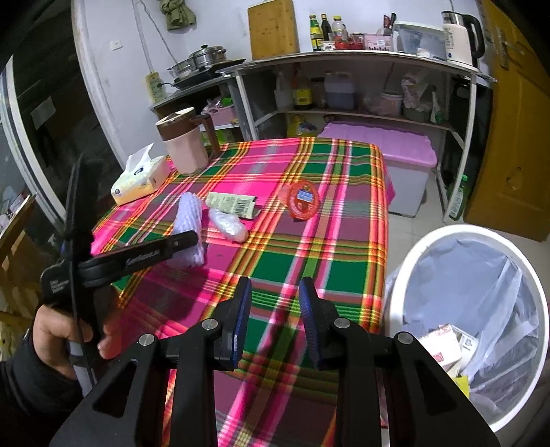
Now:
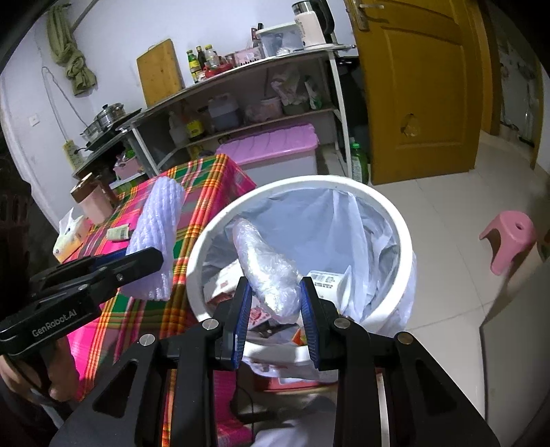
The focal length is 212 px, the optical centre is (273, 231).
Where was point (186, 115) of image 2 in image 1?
[296, 80]
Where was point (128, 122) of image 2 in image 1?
[232, 67]
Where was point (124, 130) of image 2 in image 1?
[226, 74]
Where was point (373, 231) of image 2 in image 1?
[520, 312]
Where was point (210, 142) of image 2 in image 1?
[314, 116]
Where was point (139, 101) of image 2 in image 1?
[242, 52]
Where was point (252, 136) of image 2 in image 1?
[365, 126]
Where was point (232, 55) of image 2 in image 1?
[362, 35]
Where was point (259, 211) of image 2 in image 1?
[445, 251]
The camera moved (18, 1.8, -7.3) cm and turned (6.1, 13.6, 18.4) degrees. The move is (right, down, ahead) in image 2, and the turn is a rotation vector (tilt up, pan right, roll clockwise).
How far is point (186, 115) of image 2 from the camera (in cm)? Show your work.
In image 1: (296, 80)
Lens distortion: too large to triangulate
Depth ≈ 106.3 cm
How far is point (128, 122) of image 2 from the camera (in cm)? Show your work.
In image 1: (232, 67)
Lens distortion: too large to triangulate
Depth ≈ 79.9 cm
